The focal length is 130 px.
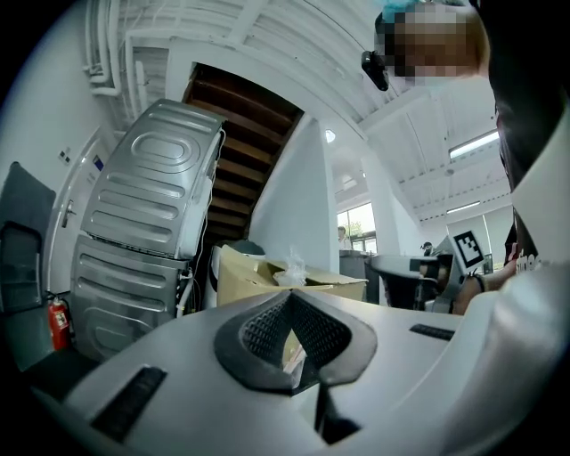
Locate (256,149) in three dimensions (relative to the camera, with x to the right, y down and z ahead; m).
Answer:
(-0.364, -0.951, 1.525)

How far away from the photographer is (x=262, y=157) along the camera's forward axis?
1560mm

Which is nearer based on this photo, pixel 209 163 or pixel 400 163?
pixel 209 163

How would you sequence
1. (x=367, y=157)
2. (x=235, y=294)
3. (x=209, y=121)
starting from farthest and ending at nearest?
(x=367, y=157), (x=209, y=121), (x=235, y=294)

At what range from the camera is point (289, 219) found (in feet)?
4.406

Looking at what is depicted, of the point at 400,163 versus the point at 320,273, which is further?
the point at 400,163

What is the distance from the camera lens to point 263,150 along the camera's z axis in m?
1.575

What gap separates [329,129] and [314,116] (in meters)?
0.240

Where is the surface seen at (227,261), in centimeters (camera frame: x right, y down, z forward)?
(-32.2, 19.9, 69.1)

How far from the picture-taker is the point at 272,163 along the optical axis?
5.337 ft

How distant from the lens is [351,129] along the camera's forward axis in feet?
4.171

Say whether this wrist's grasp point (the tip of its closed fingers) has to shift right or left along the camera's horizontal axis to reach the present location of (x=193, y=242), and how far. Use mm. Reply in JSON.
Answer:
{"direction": "left", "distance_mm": 443}

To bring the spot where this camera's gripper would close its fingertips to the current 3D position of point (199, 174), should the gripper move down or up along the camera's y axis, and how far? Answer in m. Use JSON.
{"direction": "up", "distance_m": 0.302}

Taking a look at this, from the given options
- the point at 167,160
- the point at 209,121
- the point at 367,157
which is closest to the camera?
the point at 167,160

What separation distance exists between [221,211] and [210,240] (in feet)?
1.770

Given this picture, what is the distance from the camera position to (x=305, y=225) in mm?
1108

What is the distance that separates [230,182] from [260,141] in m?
0.686

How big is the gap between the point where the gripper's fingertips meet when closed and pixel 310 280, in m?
0.481

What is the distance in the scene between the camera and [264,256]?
136.2 centimetres

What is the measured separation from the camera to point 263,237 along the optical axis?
1778mm

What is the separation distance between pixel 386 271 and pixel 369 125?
75.67 inches

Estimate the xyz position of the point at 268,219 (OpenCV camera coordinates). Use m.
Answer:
(-0.234, -0.077, 1.768)

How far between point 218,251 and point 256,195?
3.399 ft

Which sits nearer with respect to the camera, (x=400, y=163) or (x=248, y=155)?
(x=248, y=155)

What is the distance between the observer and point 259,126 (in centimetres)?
133.0

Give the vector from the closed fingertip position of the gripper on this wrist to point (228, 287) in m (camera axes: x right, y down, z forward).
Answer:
(-0.208, 0.162, 0.311)

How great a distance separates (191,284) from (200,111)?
956mm
